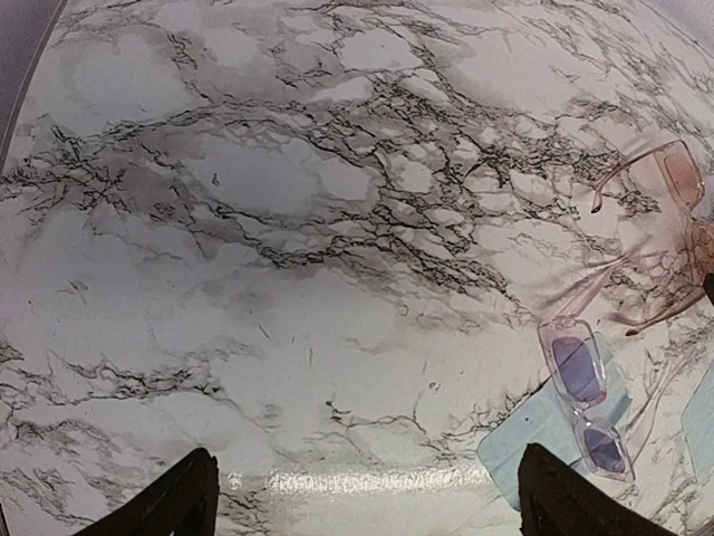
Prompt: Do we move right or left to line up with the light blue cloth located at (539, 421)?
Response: right

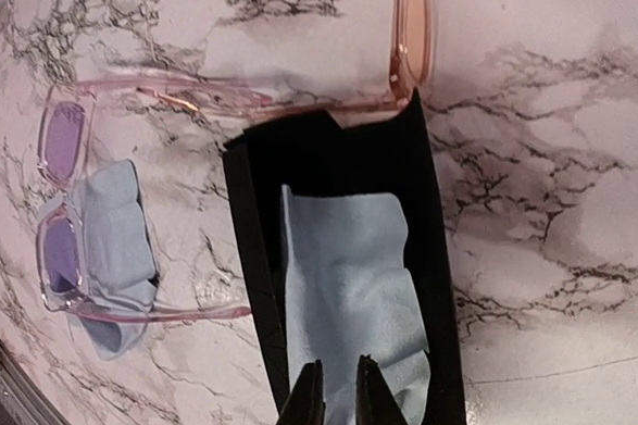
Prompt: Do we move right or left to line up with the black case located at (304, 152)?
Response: left

